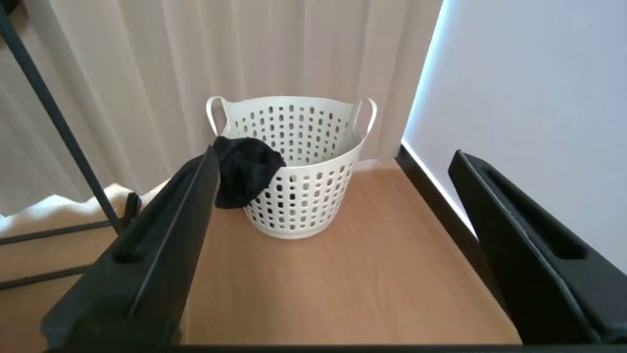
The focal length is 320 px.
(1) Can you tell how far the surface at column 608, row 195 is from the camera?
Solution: about 605 mm
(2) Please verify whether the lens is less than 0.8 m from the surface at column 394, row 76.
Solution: no
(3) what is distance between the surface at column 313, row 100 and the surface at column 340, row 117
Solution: about 106 mm
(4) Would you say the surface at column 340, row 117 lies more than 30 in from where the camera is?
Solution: yes
